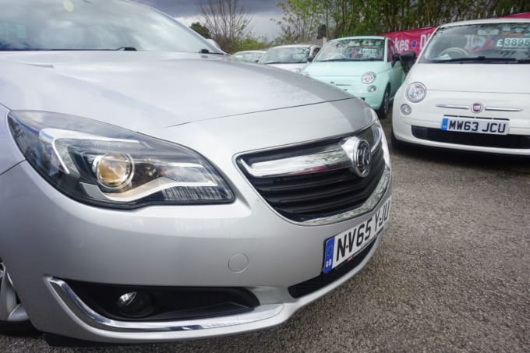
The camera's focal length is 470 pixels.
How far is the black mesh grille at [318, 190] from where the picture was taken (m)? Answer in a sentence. The z-distance from the camera to the black mesh grille at [318, 190] is 1.65 m.
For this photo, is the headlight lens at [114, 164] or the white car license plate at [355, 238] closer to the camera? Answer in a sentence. When the headlight lens at [114, 164] and the white car license plate at [355, 238] are compared by distance to the camera, the closer is the headlight lens.
